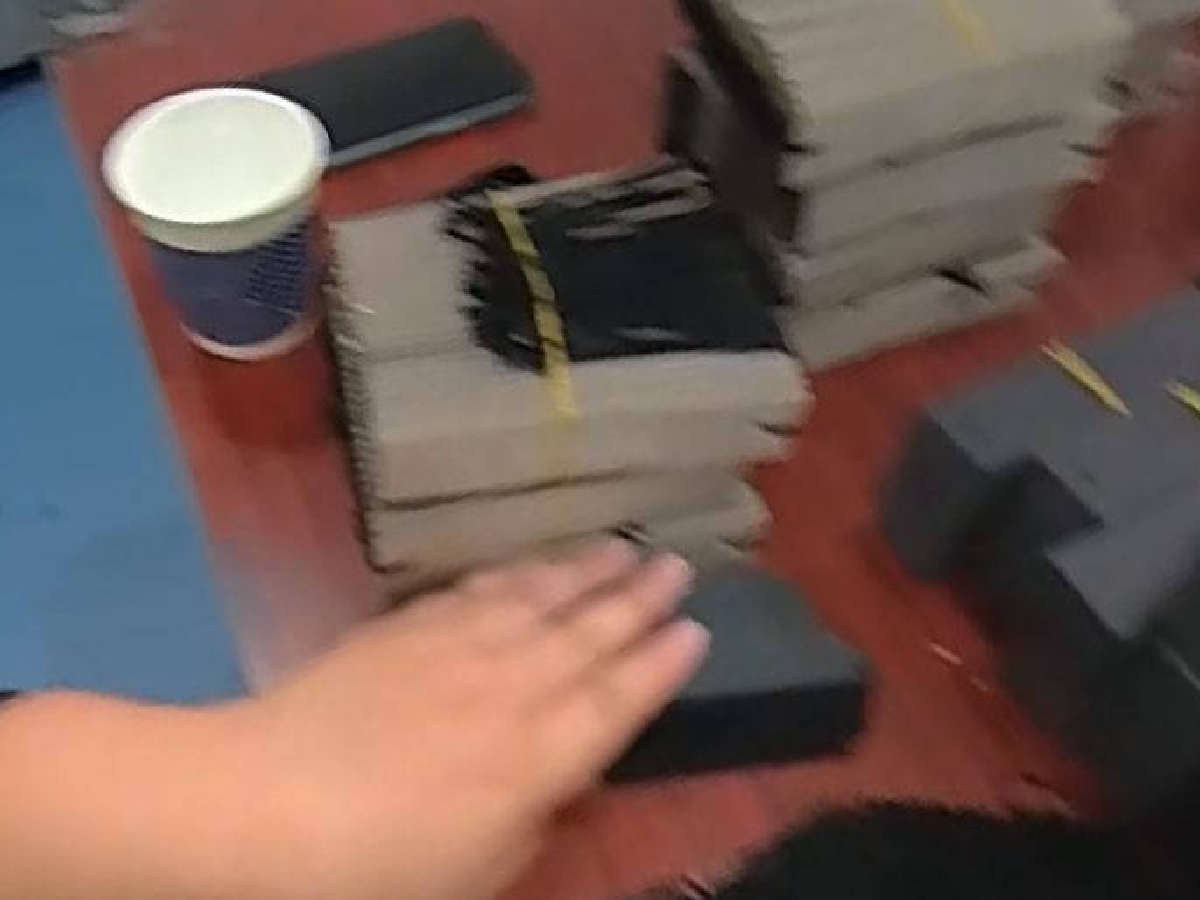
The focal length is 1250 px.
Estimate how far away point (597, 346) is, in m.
0.368
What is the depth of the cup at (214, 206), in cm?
48.7
